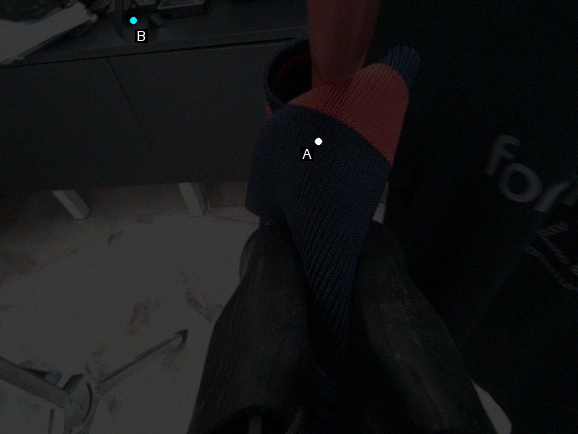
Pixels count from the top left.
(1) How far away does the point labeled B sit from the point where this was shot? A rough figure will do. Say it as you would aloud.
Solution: Twenty-nine inches
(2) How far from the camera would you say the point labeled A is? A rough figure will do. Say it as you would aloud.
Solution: Three inches
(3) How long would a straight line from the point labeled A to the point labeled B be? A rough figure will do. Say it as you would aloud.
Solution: Thirty-three inches
